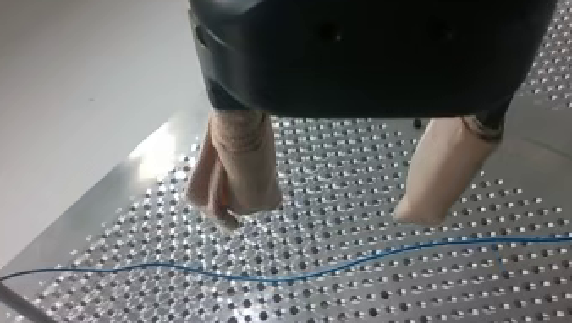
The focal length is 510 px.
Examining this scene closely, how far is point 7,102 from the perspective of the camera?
1.708 meters

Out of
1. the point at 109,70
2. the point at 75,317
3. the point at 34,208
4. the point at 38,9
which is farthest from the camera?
the point at 38,9

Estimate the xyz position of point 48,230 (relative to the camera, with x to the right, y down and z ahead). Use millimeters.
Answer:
(-250, 73, 558)

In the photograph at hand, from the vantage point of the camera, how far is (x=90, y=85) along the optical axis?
1.708 meters

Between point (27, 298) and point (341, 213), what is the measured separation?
0.315 metres

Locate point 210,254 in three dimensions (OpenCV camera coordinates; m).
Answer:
(-0.075, 0.093, 0.515)

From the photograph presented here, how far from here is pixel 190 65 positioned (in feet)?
5.604

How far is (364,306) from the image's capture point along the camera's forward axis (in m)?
0.461

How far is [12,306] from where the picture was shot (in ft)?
1.367

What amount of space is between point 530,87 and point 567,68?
57 millimetres

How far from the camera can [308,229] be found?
0.517 m

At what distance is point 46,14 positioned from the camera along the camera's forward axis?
1.970 meters

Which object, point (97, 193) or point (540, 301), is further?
point (97, 193)

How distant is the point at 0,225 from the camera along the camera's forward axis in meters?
1.425

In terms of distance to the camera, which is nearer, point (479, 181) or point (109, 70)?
point (479, 181)

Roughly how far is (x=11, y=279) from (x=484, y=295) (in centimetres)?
45.7

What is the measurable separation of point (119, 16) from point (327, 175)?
160.5cm
